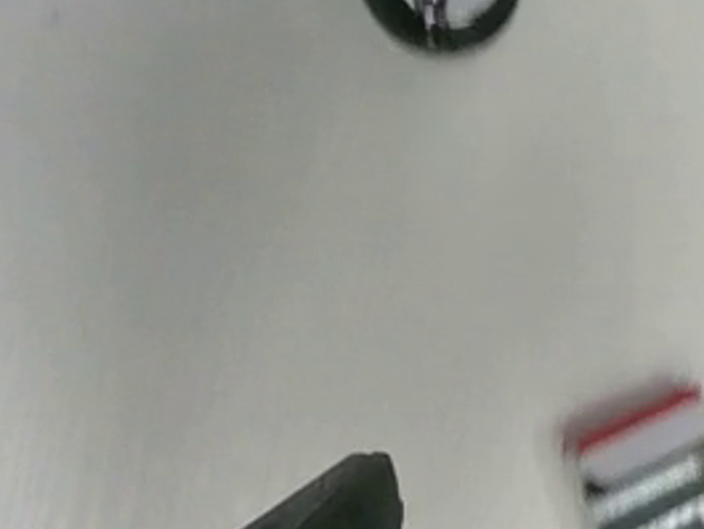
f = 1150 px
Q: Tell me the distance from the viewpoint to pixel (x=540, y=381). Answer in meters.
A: Approximately 0.275 meters.
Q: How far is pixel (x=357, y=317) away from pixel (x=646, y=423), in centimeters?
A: Approximately 7.9 centimeters.
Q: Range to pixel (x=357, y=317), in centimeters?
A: It's 26.3 centimeters away.
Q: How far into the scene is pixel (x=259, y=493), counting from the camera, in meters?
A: Maybe 0.257 meters.
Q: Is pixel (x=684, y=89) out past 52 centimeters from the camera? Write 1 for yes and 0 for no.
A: 0
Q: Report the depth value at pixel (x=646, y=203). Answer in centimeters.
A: Looks like 28.3 centimeters.
